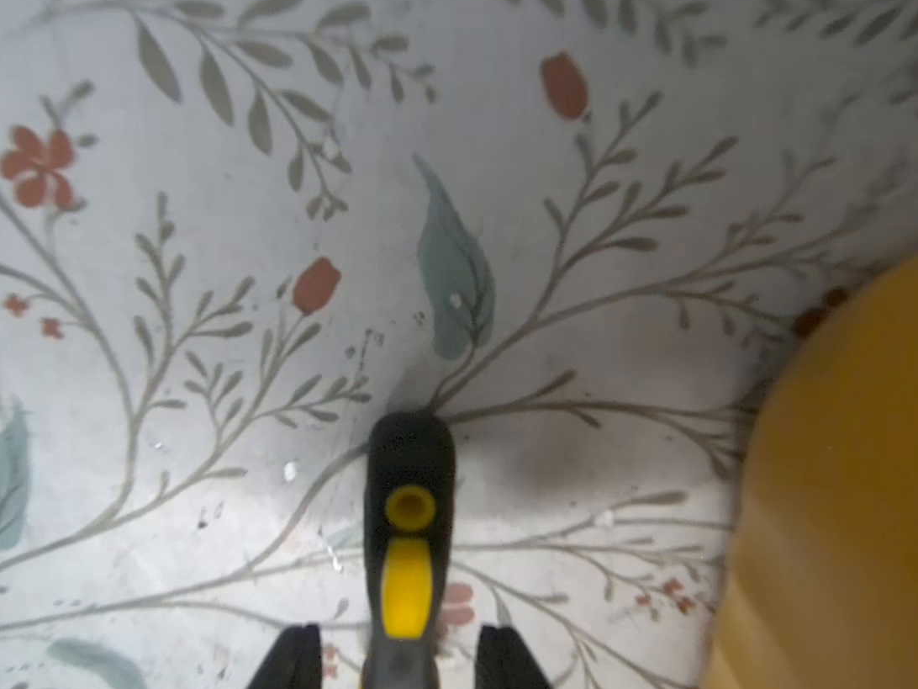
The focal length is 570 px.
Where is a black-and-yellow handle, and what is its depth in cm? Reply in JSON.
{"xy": [409, 443], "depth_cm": 9.4}
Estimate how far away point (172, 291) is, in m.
0.099
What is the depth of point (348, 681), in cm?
12.5
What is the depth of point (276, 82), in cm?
9.0
